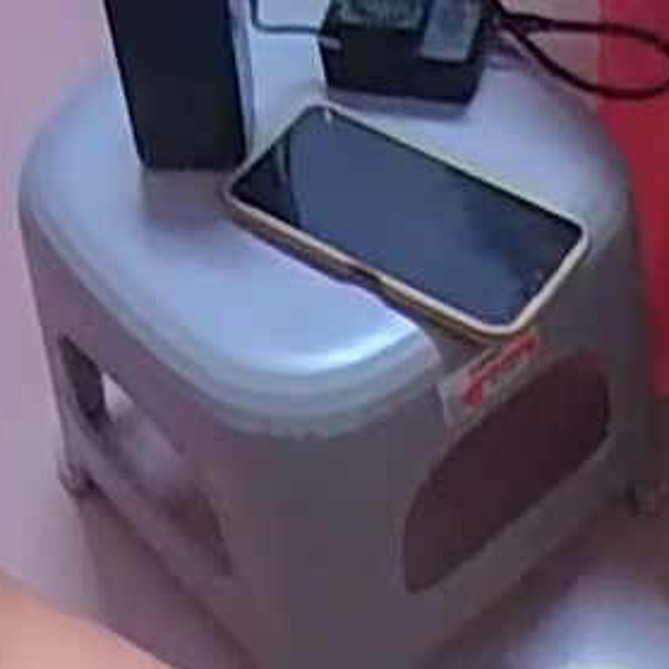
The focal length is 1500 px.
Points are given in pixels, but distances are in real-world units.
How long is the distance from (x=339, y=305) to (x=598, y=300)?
0.527 feet

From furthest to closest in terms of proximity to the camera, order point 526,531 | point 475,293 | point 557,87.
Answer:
1. point 526,531
2. point 557,87
3. point 475,293

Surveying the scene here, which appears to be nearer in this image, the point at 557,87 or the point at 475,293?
the point at 475,293

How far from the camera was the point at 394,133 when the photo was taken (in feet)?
2.525

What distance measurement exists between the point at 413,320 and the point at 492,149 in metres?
0.115

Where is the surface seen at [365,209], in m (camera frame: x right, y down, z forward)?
(0.015, -0.060, 0.734)

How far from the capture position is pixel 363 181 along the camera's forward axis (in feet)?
2.465

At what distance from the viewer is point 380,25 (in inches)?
29.62

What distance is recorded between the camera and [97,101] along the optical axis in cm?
74.3

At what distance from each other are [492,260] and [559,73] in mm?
146

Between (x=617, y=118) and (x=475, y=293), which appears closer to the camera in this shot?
(x=475, y=293)

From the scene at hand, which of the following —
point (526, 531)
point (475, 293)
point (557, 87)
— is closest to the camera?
point (475, 293)

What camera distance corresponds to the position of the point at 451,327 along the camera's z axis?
0.683 meters

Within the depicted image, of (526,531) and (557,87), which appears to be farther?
(526,531)

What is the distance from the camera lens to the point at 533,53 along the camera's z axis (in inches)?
30.44

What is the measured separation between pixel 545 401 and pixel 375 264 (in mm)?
143

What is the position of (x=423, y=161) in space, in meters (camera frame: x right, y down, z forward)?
(0.044, -0.085, 0.750)

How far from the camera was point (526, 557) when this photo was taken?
896 millimetres

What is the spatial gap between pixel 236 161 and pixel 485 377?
0.170 meters

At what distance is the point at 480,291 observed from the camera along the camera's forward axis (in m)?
0.675

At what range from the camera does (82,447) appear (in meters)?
0.914

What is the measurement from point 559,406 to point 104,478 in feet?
0.974

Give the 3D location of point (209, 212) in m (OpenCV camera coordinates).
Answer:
(-0.060, -0.059, 0.742)
